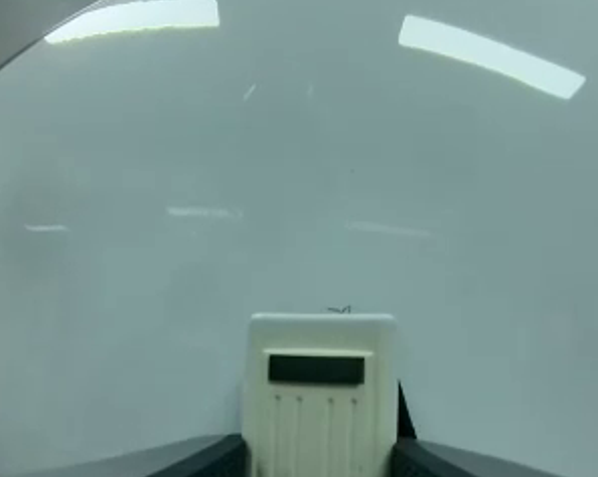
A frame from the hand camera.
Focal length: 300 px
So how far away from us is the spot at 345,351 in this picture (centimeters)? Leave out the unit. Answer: 9.3
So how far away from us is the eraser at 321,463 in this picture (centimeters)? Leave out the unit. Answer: 8.2
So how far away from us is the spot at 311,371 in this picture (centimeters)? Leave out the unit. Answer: 9.3
